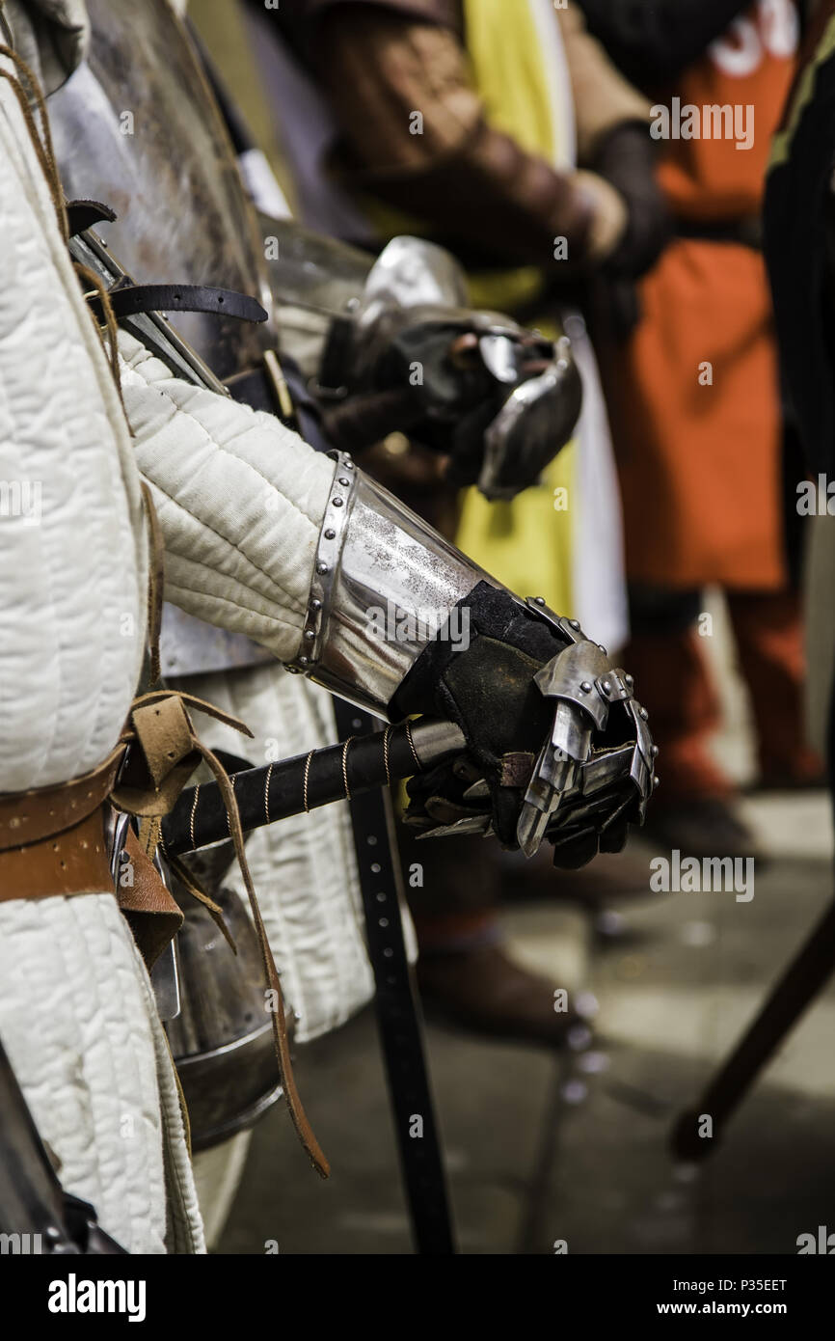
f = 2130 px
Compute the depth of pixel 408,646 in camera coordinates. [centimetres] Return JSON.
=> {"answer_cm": 116.0}
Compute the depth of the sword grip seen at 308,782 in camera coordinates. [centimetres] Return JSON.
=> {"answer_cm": 116.4}
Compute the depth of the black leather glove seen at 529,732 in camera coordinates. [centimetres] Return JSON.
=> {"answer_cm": 113.3}
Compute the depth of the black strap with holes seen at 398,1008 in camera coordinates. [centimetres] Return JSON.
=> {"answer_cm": 147.1}
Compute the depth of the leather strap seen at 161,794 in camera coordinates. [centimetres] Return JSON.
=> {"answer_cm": 113.1}
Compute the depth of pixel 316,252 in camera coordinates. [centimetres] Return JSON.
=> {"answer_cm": 160.7}
